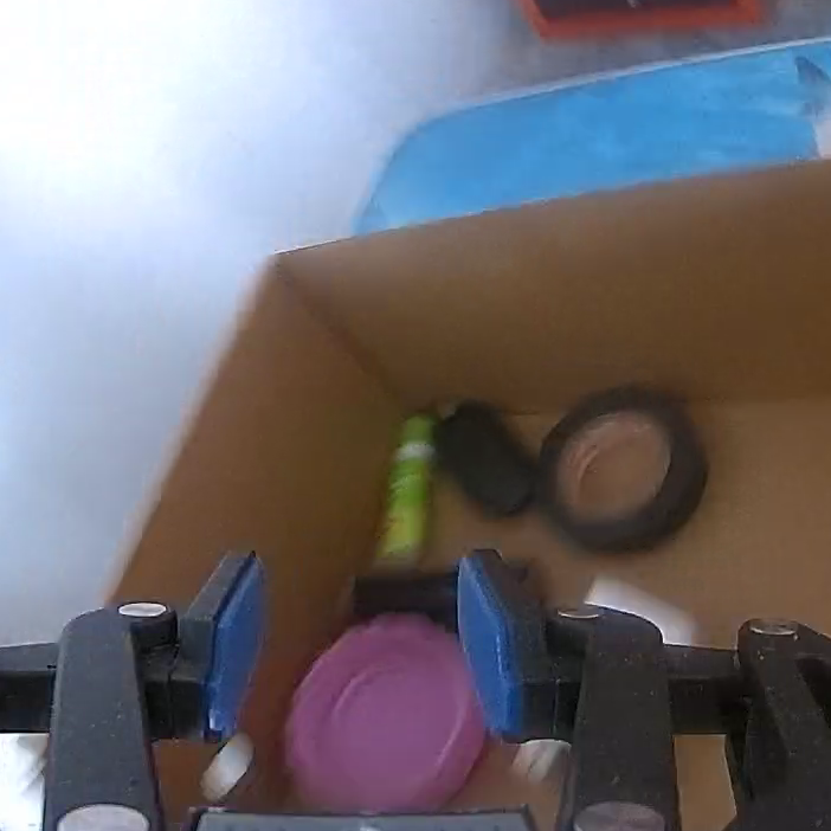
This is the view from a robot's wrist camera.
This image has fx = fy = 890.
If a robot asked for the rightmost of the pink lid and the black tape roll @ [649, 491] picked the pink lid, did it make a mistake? yes
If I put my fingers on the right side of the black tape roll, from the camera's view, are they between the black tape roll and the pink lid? no
